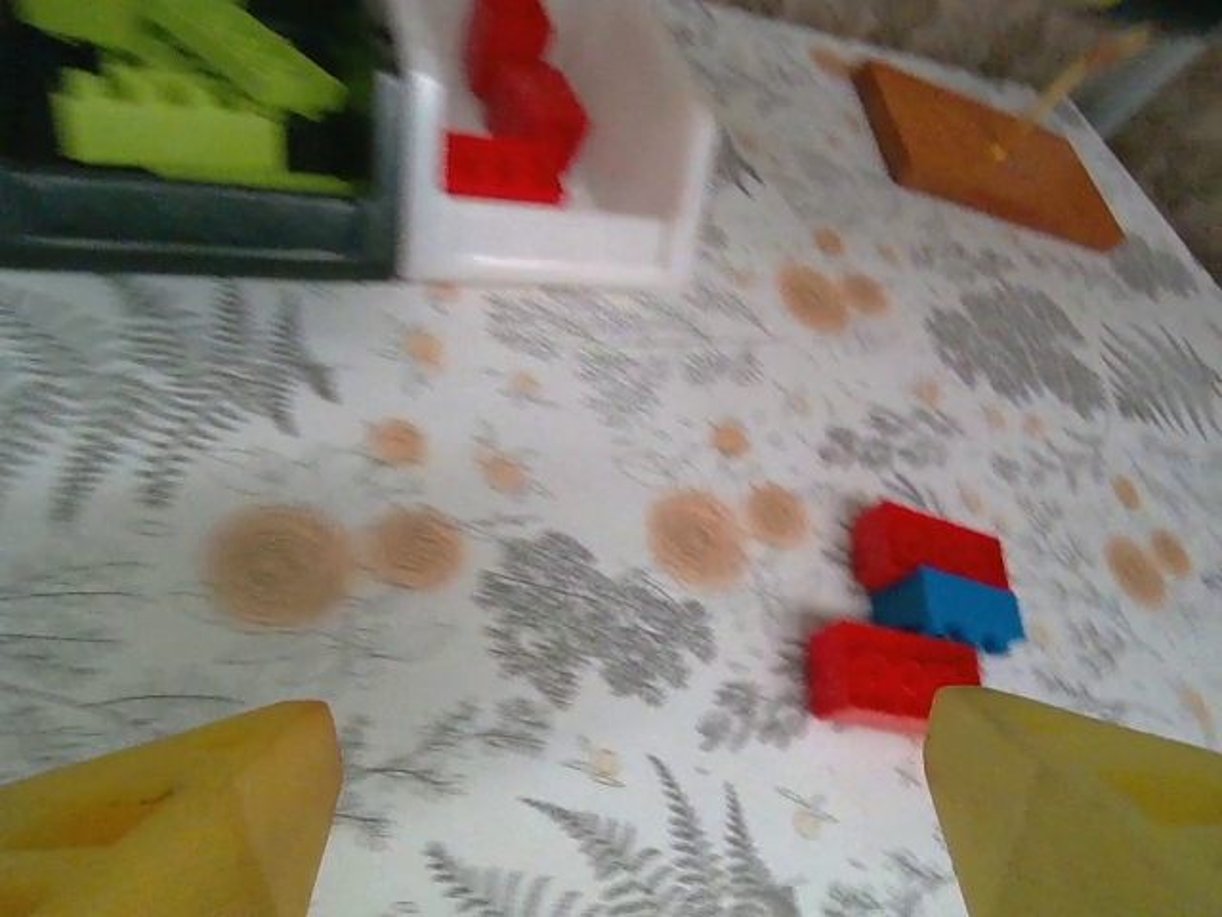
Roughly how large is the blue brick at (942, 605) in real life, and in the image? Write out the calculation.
Real size ~ 5.4 cm
Edges: (883, 590), (1021, 627)
Size in pixels = sqrt((1021 - 883)**2 + (627 - 590)**2) = 143 px
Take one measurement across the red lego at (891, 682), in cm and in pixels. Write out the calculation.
Real size ~ 3.4 cm
Edges: (884, 728), (900, 631)
Size in pixels = sqrt((900 - 884)**2 + (728 - 631)**2) = 98 px
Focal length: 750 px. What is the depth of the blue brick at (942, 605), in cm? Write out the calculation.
Distance from the camera = focal length * real size / size in pixels = 750 * 5.4 / 143 = 28.3 cm
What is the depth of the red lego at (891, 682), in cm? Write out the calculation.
Distance from the camera = focal length * real size / size in pixels = 750 * 3.4 / 98 = 26.0 cm
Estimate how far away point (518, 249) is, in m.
0.275
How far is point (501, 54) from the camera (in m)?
0.342
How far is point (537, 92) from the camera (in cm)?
33.1
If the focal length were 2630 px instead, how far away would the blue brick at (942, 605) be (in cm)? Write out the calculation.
Distance from the camera = focal length * real size / size in pixels = 2630 * 5.4 / 143 = 99.3 cm
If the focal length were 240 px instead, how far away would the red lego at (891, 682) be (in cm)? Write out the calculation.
Distance from the camera = focal length * real size / size in pixels = 240 * 3.4 / 98 = 8.3 cm
